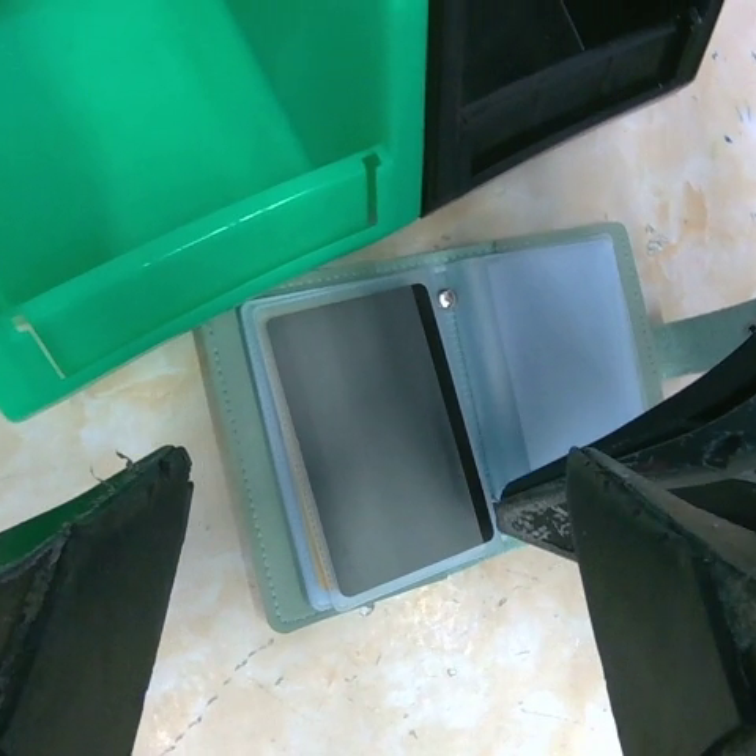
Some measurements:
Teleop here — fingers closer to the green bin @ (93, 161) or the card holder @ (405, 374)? The card holder
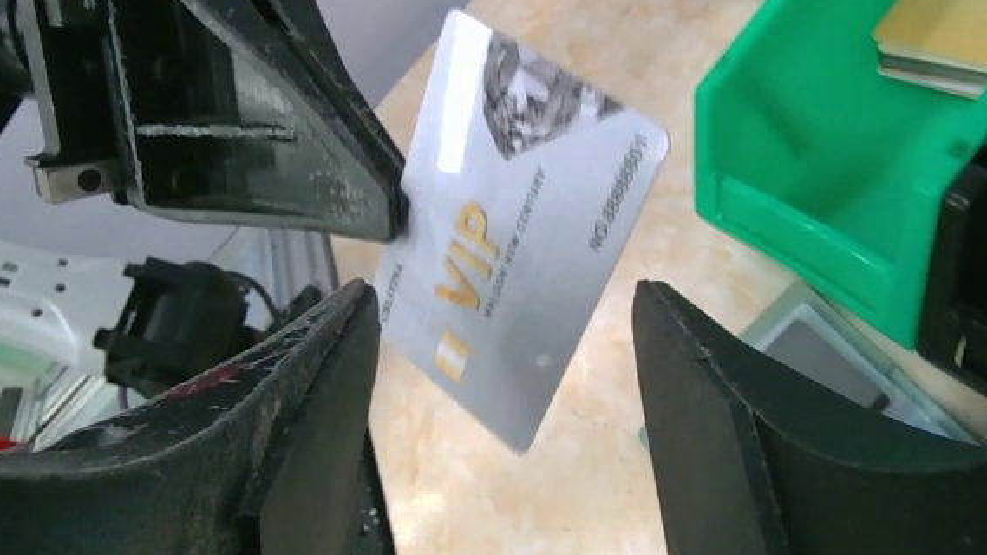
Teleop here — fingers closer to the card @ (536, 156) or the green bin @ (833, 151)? The card
